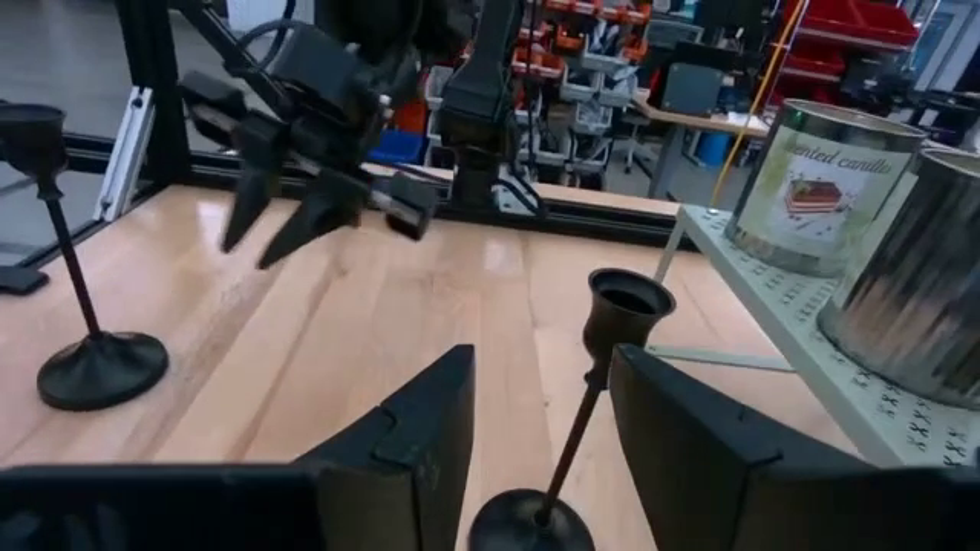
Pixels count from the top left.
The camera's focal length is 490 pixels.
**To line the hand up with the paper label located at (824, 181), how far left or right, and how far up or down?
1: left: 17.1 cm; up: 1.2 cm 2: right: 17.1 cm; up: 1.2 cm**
2

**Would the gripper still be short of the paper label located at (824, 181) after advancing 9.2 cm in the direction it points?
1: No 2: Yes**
2

